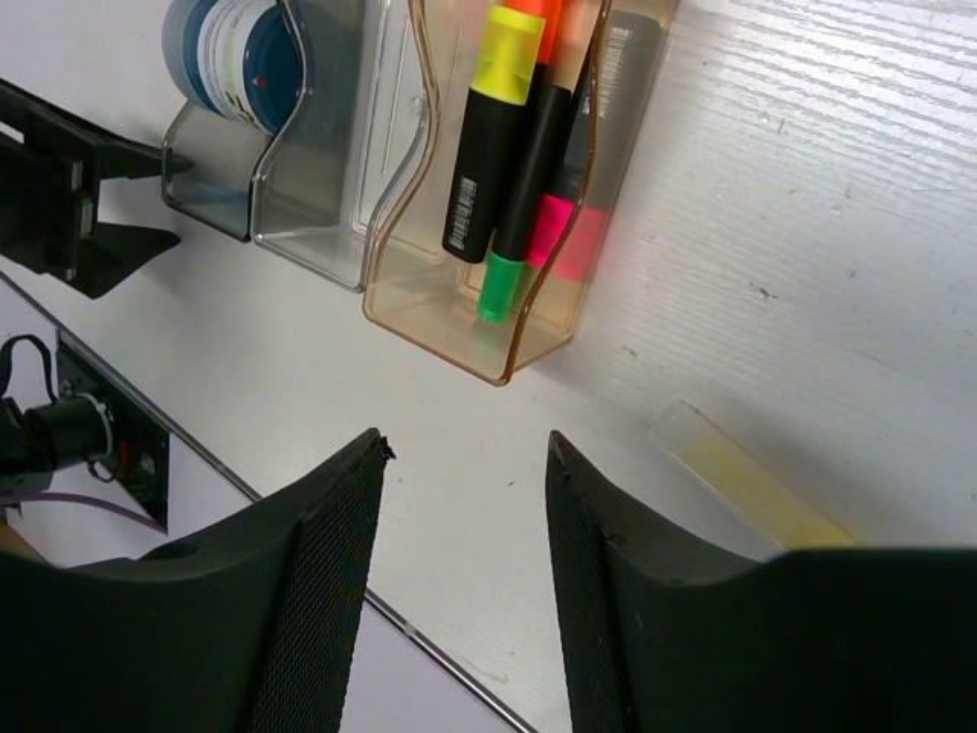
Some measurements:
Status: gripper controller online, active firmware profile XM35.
quick check: the yellow stick near x=748, y=490 left or right of the tool tip
Right
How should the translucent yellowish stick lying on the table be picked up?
Align the gripper fingers across its narrow width and close them gently.
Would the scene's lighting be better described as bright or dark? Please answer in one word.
Bright
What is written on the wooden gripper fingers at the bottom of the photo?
The fingers are black and ridged, with no visible writing.
I need the approach-axis distance from the fingertips to the yellow stick near x=748, y=490.
Around 4.0 cm
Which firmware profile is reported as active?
Profile XM35
